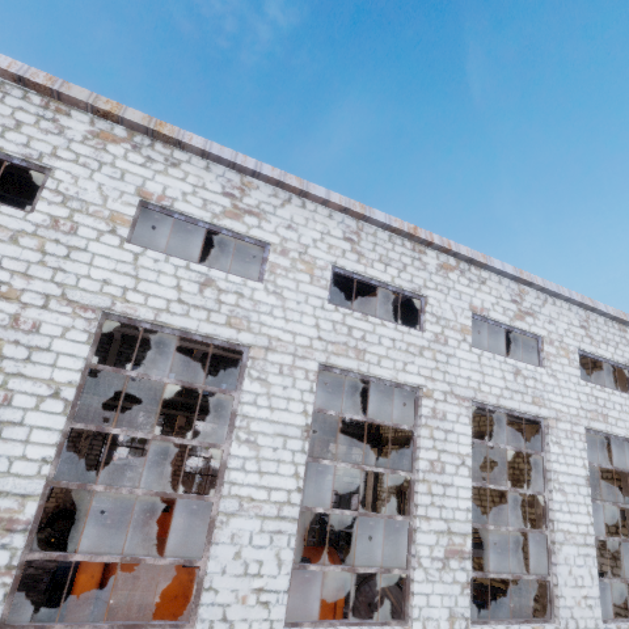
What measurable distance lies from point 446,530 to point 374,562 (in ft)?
53.3

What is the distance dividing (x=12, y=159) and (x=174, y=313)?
13.7 feet

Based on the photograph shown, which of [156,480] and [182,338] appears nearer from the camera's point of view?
[182,338]

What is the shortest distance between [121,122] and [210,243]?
5298 mm

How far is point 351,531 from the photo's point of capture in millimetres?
24104

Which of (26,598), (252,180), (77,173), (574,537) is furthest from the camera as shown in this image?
(26,598)

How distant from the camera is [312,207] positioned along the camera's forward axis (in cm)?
1067

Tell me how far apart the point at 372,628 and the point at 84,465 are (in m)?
19.6

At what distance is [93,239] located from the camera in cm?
834

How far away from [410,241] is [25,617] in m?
13.8

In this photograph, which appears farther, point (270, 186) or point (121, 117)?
point (270, 186)

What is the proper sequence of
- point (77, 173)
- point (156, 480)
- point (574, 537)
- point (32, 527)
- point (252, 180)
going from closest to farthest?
point (32, 527)
point (77, 173)
point (252, 180)
point (574, 537)
point (156, 480)

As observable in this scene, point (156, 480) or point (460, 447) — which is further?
point (156, 480)

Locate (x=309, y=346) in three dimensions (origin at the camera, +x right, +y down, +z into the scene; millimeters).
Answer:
(-86, 741, 9534)

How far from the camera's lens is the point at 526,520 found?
684 inches

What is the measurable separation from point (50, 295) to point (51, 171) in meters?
2.55

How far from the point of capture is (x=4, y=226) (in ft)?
25.6

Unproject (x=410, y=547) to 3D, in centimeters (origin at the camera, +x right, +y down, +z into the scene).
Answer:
(219, 525, 926)

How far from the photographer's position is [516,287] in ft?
42.7

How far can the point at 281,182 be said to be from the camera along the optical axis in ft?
33.6

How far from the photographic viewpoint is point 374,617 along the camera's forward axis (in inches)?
450

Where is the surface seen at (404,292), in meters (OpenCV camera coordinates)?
(2.43, -0.57, 11.22)

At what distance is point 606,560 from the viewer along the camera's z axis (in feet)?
46.5
